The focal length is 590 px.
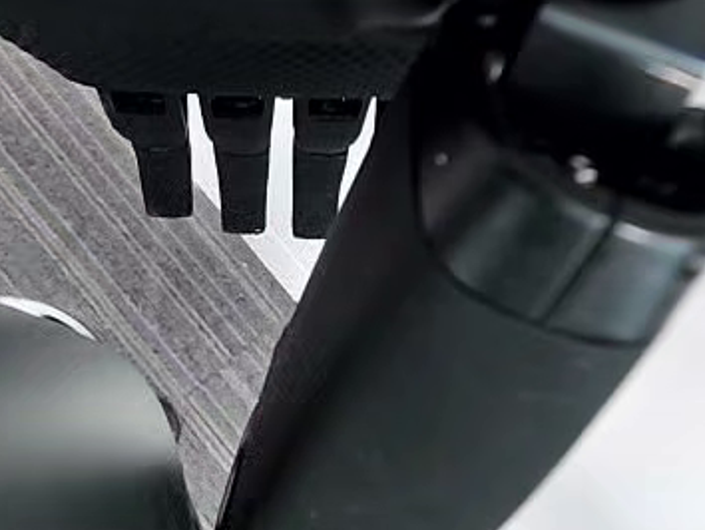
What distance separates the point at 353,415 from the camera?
62mm

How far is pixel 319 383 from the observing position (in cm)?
6.4

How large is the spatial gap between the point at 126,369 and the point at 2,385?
0.082 ft

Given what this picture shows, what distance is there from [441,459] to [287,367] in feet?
0.065

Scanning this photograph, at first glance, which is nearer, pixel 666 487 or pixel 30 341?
pixel 30 341

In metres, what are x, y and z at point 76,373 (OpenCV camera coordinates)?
(-0.036, 0.014, 0.075)

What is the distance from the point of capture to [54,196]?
62.7 cm

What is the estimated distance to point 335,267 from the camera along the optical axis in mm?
62

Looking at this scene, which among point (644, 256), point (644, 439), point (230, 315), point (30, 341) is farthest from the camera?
point (230, 315)

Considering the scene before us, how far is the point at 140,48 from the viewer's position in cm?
6.8

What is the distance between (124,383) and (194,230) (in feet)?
1.949

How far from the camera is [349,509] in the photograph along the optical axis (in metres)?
0.069

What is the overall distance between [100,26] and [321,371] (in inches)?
1.73

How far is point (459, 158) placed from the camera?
0.050 meters

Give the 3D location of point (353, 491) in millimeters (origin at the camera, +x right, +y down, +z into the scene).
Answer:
(0, 26, 67)

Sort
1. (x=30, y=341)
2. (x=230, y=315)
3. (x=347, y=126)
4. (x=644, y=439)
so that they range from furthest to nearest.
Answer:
(x=230, y=315), (x=644, y=439), (x=347, y=126), (x=30, y=341)

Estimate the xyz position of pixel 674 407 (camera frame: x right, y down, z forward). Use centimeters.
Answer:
(15.1, 6.8, 30.1)

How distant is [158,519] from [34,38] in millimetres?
61

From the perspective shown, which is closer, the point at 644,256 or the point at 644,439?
the point at 644,256

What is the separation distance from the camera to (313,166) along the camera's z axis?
0.455ft

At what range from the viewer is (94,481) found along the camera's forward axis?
6.7 centimetres

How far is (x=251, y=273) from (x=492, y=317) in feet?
2.039

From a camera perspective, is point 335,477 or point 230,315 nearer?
point 335,477
